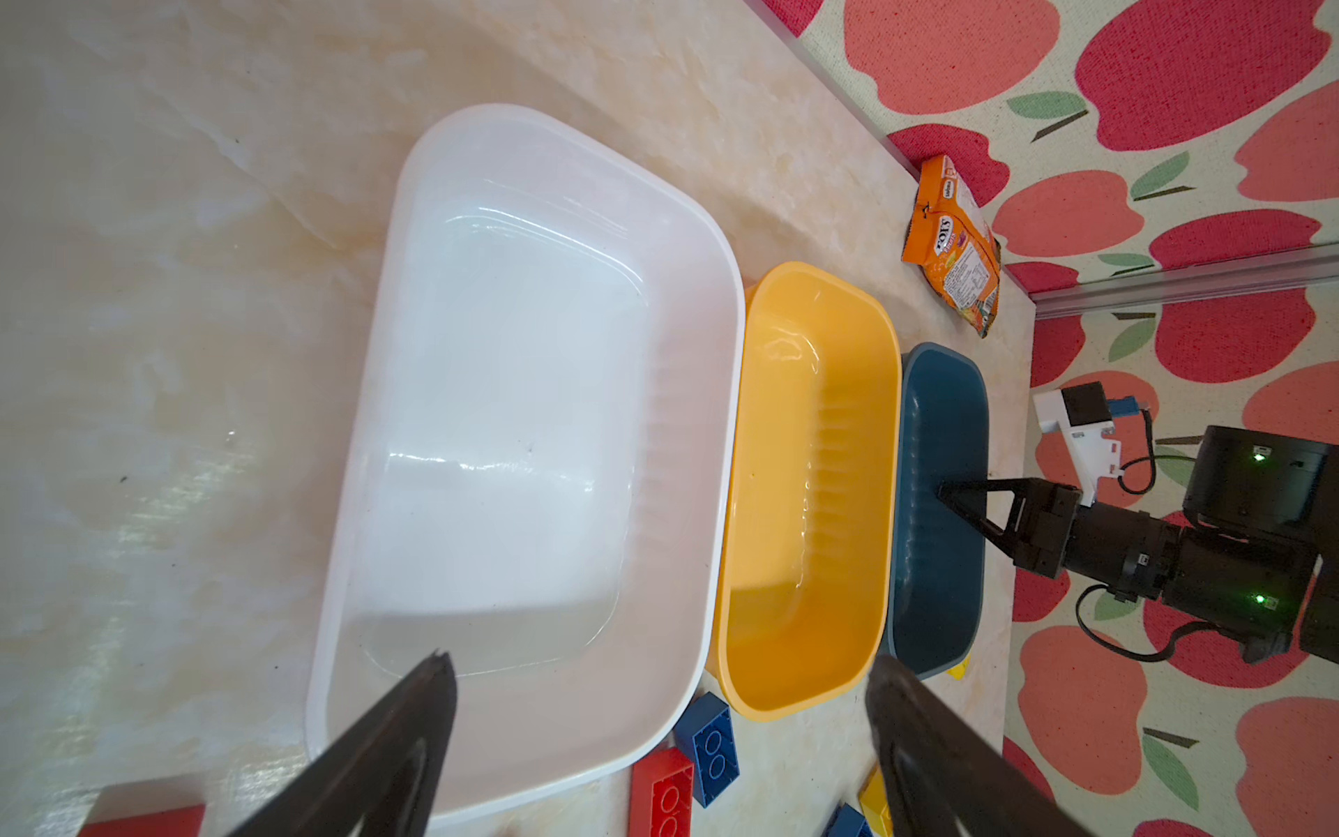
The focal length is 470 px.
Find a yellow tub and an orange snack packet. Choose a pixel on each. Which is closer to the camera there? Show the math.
Yellow tub: at (802, 597), depth ≈ 36.2 cm
Orange snack packet: at (950, 242), depth ≈ 47.4 cm
Compare the depths: 36.2 < 47.4
Closer: yellow tub
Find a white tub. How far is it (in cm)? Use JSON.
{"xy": [537, 475], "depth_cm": 24.5}
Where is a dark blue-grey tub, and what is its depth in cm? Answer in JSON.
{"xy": [946, 411], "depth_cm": 45.5}
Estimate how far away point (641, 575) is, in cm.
26.4
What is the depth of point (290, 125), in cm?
18.7
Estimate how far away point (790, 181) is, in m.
0.37
